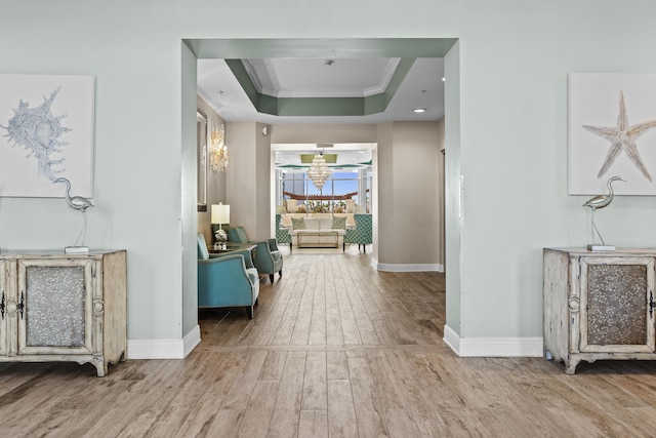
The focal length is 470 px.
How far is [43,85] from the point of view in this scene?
3189 millimetres

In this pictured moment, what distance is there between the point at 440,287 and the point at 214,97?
3.94m

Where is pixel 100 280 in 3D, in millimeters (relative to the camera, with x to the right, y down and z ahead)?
(-1378, 373, 2846)

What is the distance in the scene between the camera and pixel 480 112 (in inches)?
130

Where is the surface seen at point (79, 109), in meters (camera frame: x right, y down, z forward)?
(-1.70, -0.75, 3.21)

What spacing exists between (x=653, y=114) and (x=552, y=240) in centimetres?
110

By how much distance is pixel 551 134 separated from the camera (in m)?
3.29

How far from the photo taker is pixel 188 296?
136 inches

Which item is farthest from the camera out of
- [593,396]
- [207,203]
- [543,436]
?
[207,203]

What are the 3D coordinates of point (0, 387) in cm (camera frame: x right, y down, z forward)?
(-188, 96, 269)

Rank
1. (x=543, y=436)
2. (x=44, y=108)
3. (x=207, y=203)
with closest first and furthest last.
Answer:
(x=543, y=436)
(x=44, y=108)
(x=207, y=203)

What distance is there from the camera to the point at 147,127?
10.7 ft

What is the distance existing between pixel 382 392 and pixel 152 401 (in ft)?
4.09

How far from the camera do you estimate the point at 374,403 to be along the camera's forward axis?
2.46m

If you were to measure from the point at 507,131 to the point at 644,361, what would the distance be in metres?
1.78

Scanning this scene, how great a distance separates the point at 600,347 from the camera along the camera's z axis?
9.38 ft

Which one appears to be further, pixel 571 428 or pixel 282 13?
pixel 282 13

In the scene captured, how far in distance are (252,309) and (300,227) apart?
28.9 feet

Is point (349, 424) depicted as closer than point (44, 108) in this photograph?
Yes

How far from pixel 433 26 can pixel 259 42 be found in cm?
123

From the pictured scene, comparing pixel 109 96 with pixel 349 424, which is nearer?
pixel 349 424

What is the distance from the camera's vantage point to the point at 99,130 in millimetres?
3244

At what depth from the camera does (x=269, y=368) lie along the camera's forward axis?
9.89 feet
